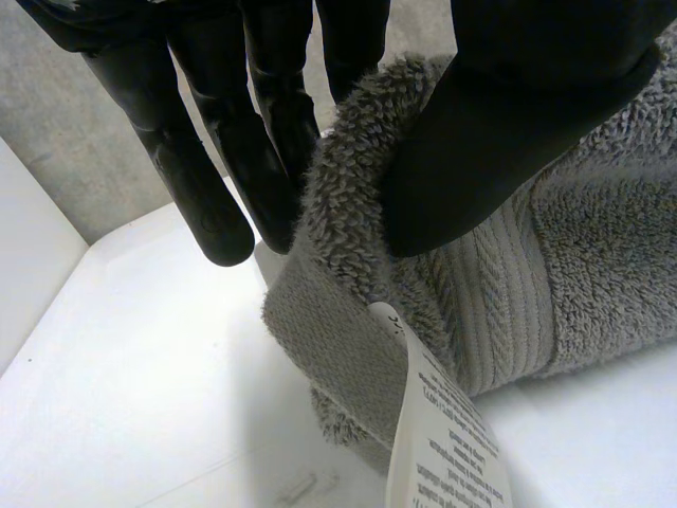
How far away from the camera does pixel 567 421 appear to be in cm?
15.3

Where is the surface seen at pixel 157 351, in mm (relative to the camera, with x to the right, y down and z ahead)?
(-135, 70, 305)

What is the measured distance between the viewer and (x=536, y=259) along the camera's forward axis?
0.462 feet

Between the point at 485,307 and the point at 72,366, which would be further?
the point at 72,366

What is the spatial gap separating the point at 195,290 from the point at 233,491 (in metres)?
0.215

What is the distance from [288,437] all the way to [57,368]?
0.855ft

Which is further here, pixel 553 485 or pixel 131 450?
pixel 131 450

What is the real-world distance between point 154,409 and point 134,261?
0.960 feet

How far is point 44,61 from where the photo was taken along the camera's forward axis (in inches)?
21.64

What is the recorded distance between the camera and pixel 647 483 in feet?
0.415

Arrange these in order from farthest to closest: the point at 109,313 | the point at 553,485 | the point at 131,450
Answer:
1. the point at 109,313
2. the point at 131,450
3. the point at 553,485

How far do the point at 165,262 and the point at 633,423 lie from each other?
42.7 cm

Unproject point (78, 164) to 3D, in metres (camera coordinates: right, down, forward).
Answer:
(-0.387, -0.138, 0.612)

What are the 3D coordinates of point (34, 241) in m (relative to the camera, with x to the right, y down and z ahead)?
(-0.388, -0.020, 0.522)

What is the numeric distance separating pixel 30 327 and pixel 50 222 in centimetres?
19.8

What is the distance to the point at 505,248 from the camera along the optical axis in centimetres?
13.8

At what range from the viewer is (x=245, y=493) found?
177mm

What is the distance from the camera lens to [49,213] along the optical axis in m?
0.587

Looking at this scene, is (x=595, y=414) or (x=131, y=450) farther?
(x=131, y=450)

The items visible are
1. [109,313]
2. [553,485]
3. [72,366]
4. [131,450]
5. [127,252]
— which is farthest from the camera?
[127,252]

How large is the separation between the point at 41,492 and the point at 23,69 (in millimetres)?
557

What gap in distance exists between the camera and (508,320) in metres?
0.142

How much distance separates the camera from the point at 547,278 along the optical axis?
14.2 cm
